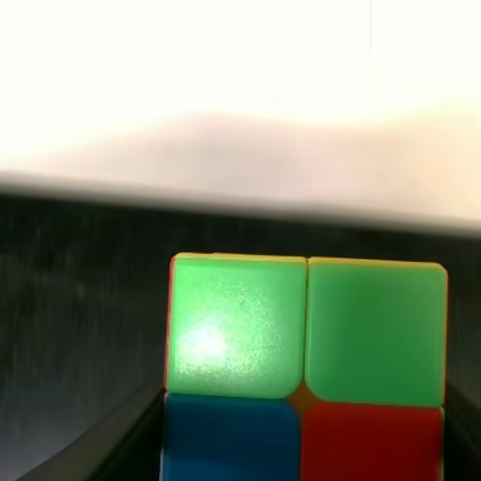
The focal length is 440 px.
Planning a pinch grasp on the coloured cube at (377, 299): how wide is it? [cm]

Maybe 3 cm.

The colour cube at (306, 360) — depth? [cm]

8 cm.

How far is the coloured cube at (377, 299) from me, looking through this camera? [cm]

It's about 9 cm away.

